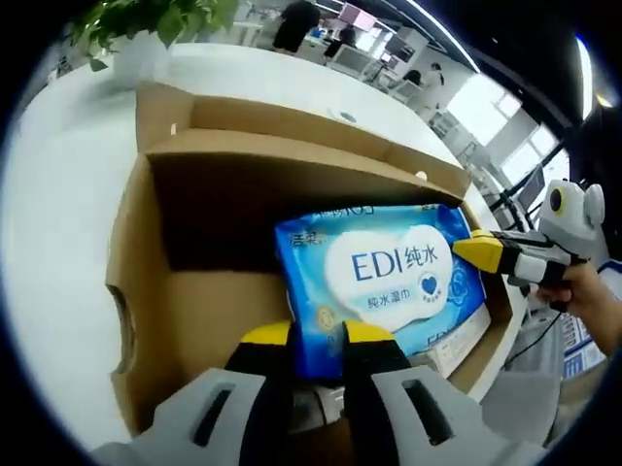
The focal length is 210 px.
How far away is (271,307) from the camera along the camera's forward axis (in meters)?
0.14

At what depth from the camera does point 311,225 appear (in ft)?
0.42

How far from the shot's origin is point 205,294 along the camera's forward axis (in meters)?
0.12

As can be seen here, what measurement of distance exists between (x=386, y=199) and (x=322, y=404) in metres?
0.15

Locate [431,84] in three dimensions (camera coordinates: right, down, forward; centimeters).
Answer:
(186.2, -241.6, 234.9)

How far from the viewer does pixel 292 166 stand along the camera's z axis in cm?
10.6

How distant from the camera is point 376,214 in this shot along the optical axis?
0.469 ft

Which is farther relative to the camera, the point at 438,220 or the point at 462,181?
the point at 462,181

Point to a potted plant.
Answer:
(146, 29)

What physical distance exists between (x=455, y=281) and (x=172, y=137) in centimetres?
24.1

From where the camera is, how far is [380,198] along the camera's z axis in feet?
0.49

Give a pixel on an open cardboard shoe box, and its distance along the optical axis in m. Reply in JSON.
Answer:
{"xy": [185, 291], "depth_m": 0.118}

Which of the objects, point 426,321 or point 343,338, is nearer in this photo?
point 343,338

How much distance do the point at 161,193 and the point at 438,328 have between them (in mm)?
201

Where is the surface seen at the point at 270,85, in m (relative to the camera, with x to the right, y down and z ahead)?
(-0.104, -0.316, 0.355)

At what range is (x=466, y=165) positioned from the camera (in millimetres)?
2017

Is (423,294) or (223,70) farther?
(223,70)

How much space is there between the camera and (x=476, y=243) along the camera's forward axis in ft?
0.45

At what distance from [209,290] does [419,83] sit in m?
3.63
